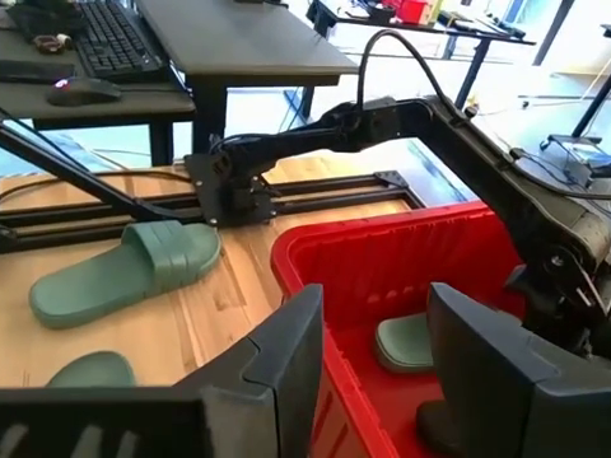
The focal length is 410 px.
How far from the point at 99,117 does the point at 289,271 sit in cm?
67.8

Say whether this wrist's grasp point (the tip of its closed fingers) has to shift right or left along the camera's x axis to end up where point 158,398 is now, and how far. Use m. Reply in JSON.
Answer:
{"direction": "left", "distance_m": 0.032}

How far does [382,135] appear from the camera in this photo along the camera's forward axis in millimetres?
474

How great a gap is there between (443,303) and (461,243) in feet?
1.728

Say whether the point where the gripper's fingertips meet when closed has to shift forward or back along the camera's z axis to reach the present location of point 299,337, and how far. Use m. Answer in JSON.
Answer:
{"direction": "back", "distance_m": 0.034}

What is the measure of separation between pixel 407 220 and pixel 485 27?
270.8 centimetres

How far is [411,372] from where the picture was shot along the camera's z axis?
0.566 m

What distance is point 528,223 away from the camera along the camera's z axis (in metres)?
0.398

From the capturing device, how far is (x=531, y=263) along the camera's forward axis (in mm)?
411

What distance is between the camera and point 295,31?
4.440ft

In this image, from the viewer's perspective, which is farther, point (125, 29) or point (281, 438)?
point (125, 29)

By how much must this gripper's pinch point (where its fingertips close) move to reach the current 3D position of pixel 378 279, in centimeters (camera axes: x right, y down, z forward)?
(8.1, 5.0, 45.4)

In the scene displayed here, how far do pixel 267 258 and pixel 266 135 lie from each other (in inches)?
8.25

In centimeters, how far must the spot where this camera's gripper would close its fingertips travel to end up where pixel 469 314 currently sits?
2.9

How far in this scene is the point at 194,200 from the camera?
796 millimetres

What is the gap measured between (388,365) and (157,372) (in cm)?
30.1

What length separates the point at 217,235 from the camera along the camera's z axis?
27.66 inches

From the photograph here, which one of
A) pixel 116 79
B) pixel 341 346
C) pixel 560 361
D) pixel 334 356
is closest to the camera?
pixel 560 361

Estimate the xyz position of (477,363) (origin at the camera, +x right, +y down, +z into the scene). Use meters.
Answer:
(0.032, 0.025, 0.073)

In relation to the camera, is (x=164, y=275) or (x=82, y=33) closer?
(x=164, y=275)

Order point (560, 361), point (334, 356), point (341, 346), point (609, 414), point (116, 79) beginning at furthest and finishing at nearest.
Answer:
point (116, 79)
point (341, 346)
point (334, 356)
point (560, 361)
point (609, 414)

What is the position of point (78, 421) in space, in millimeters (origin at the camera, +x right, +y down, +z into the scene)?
(-20, 17, 37)

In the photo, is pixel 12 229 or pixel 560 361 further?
pixel 12 229

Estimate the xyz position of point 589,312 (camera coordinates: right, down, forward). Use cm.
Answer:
(27.9, 8.2, 38.0)

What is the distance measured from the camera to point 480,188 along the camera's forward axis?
1.401ft

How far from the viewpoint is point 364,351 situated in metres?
0.584

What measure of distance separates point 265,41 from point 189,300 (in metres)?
0.862
